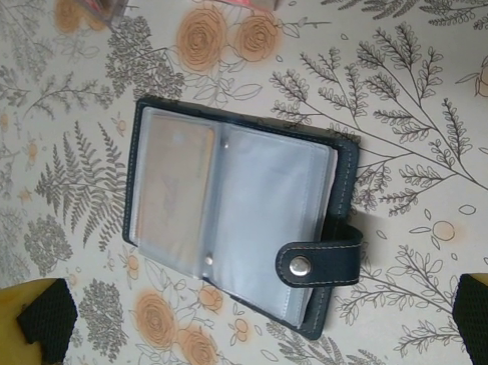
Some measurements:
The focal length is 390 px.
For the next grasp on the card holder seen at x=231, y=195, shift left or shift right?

Left.

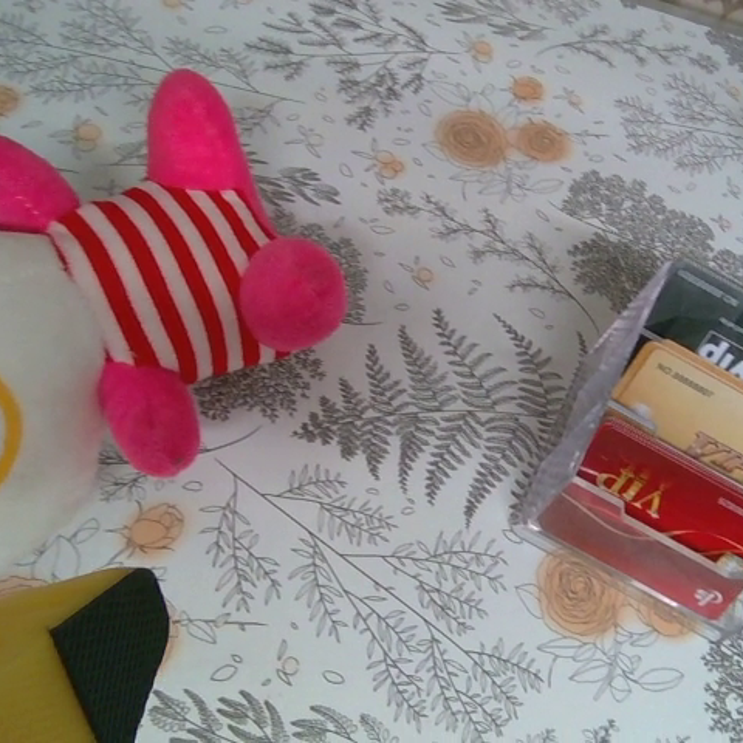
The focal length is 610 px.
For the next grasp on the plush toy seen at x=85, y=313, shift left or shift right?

Left.

